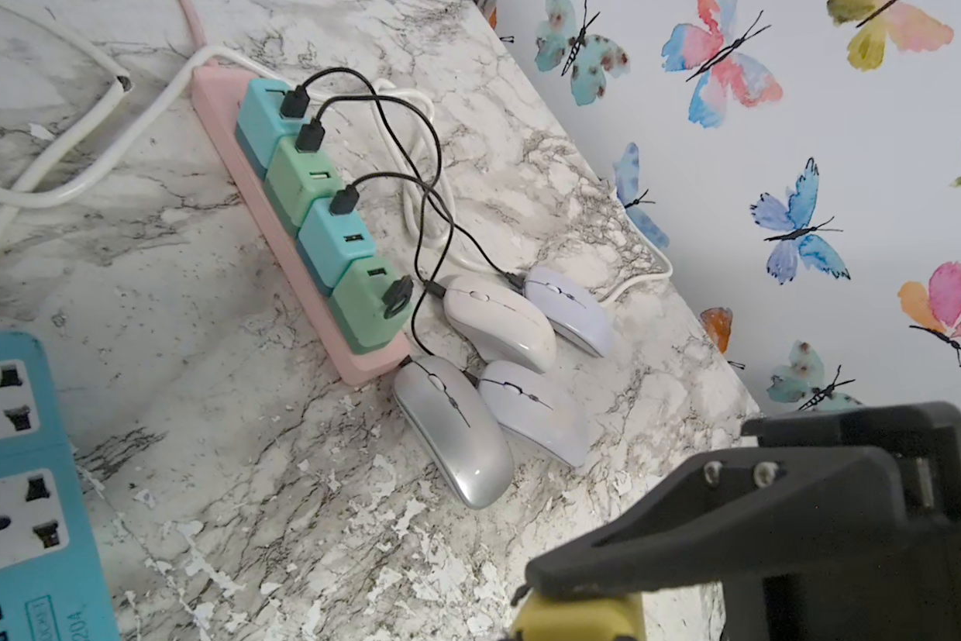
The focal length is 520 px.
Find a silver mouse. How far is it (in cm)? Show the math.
Location: (435, 394)
Opposite edges: (412, 359), (500, 495)
Apparent size = √((500 − 412)² + (495 − 359)²) = 162 px
Actual size ≈ 11.1 cm
Distance = focal length × actual size ÷ apparent size = 520 × 11.1 ÷ 162 = 35.6 cm
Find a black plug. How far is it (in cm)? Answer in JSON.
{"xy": [311, 135], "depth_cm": 31.1}
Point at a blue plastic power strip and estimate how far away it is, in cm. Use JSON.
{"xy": [22, 622], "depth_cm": 20.0}
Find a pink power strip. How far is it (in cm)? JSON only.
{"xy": [218, 87], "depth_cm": 35.7}
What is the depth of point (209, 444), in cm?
28.8
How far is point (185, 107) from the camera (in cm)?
36.6
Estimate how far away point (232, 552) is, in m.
0.27
